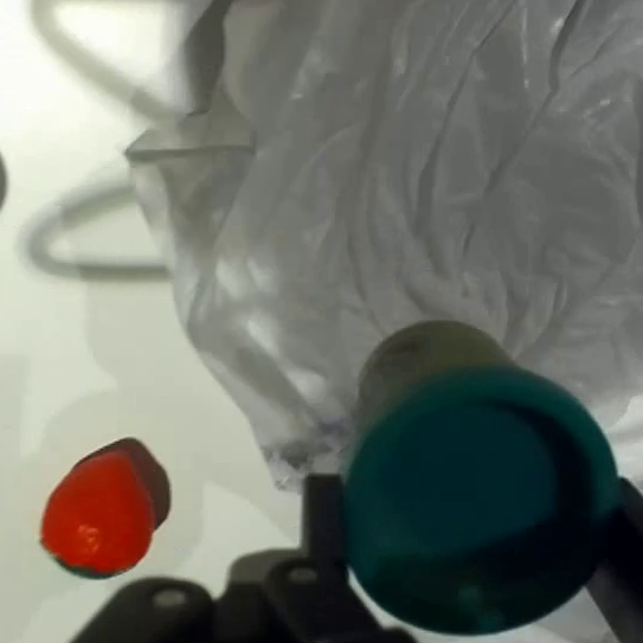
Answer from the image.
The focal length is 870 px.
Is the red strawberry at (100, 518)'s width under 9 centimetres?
yes
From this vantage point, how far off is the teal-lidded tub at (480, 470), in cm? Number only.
15.9
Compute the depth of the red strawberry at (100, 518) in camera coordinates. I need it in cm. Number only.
33.0
